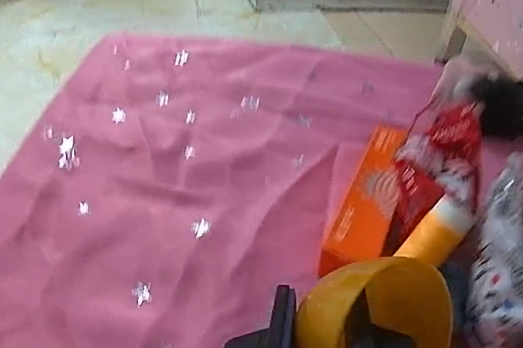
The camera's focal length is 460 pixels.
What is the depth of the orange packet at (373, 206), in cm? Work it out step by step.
Physical span ≈ 2.3 cm
Endpoints: (344, 196), (393, 213)
Apparent span = √((393 − 344)² + (213 − 196)²) = 52 px
Depth = focal length × physical span ÷ apparent span = 460 × 2.3 ÷ 52 = 20.3 cm
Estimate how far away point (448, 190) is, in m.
0.188
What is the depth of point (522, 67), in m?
1.408
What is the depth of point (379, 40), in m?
1.986
